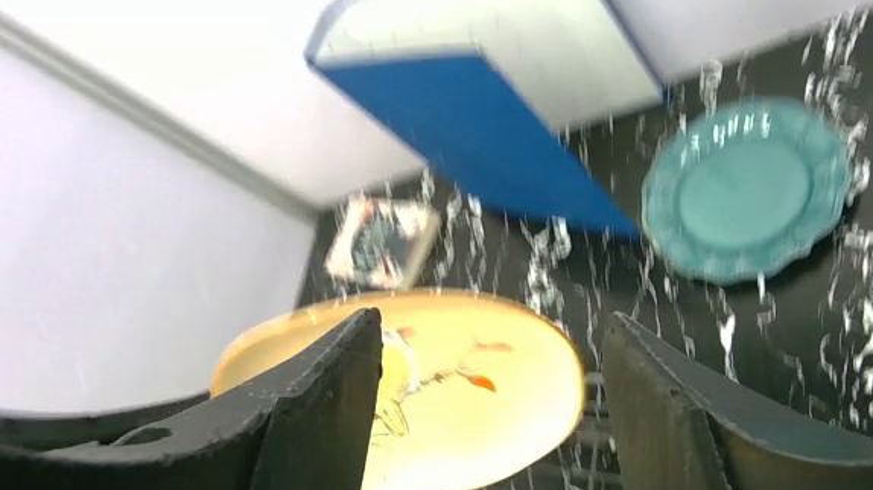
Would you say the teal plate at (749,187) is wider than 11 inches? Yes or no? No
What's the as-the-crow-flies distance from the teal plate at (749,187) to the cream plate at (481,387)? ~16.3 inches
